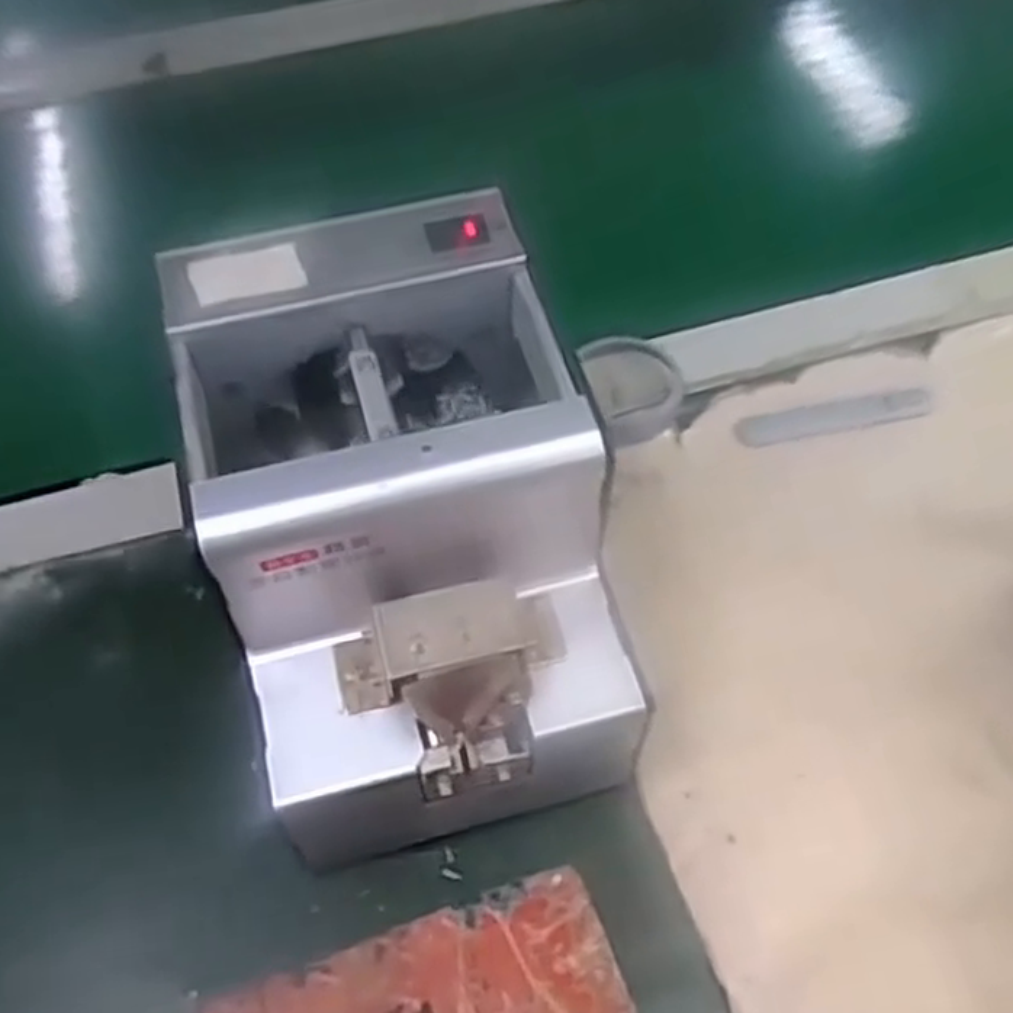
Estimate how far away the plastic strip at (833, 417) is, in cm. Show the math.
Endpoints: (734, 436), (930, 398)
True span: about 9.4 cm
Span in pixels = sqrt((930 - 734)^2 + (436 - 398)^2) = 200 px
Focal length: about 1070 px
Distance from the camera = focal length * true span / span in pixels = 1070 * 9.4 / 200 = 50.3 cm
